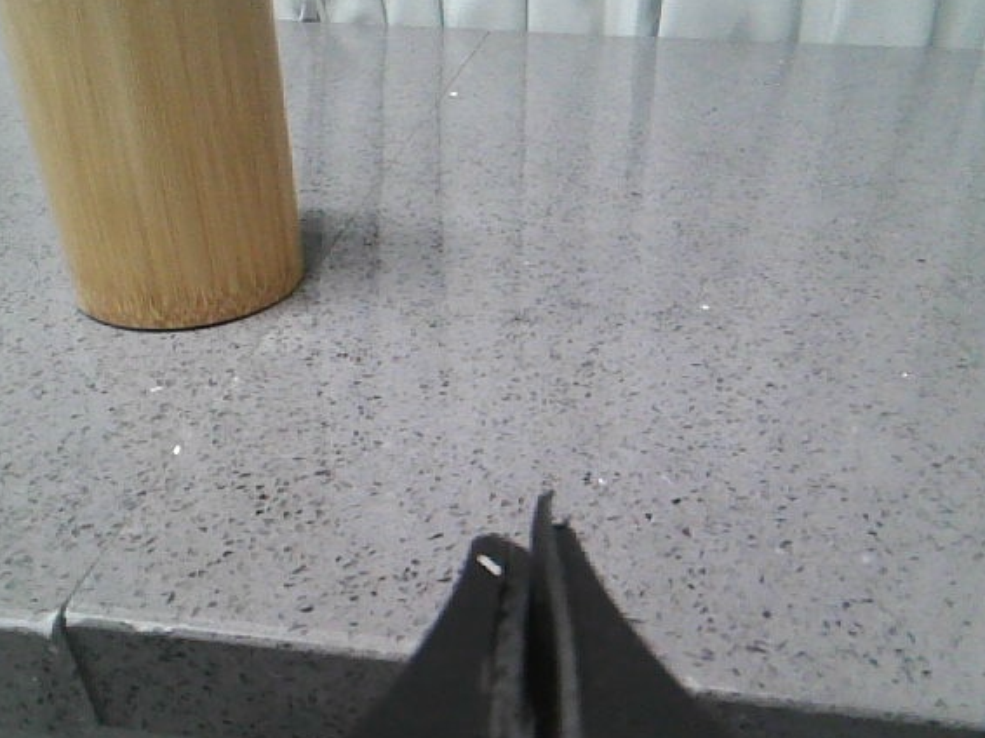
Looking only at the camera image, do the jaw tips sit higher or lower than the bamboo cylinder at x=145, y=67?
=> lower
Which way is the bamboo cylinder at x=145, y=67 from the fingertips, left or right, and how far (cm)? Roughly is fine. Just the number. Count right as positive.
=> -11
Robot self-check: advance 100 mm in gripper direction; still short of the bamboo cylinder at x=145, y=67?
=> yes
